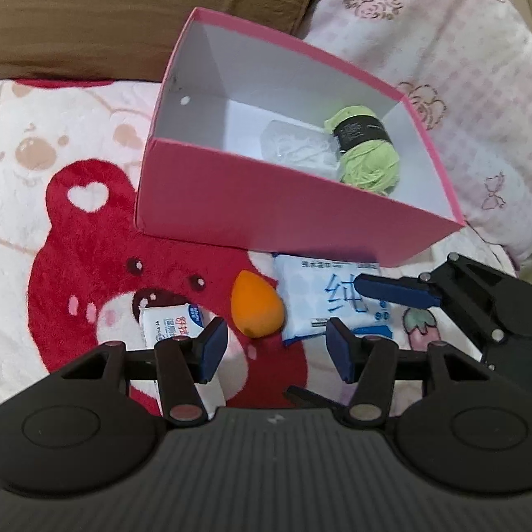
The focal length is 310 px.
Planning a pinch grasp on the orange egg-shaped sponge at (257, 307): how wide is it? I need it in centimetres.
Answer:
I'd say 4.0 centimetres.
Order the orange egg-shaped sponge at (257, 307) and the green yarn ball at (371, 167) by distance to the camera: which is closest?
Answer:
The orange egg-shaped sponge is closest.
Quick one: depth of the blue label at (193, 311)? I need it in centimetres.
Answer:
Somewhere near 20.9 centimetres.
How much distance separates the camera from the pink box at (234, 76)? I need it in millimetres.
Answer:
Around 309 millimetres.
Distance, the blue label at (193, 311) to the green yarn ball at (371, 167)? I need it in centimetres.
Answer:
24.3 centimetres or so.
